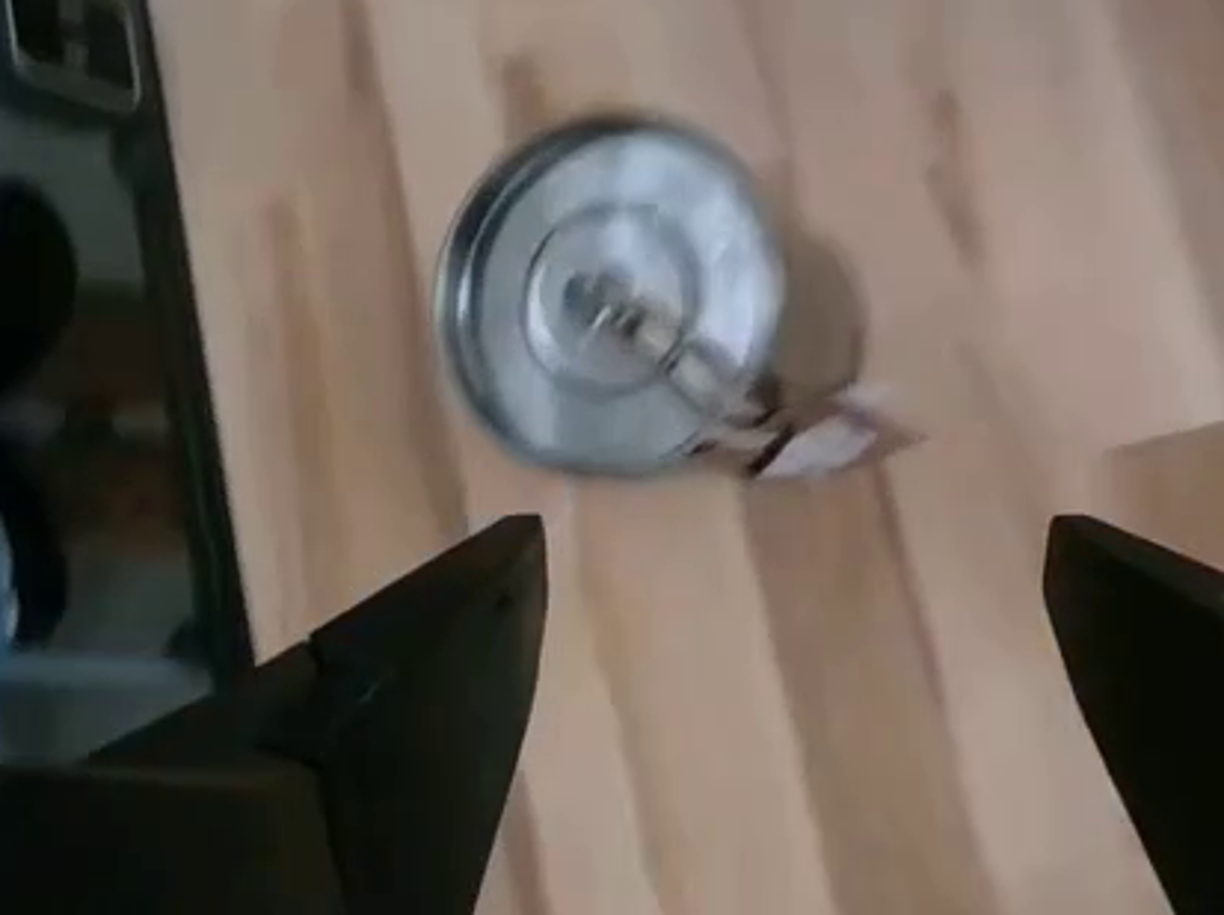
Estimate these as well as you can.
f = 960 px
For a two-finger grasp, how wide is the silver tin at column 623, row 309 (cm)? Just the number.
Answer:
8
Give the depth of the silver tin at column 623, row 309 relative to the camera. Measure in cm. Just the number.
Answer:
20
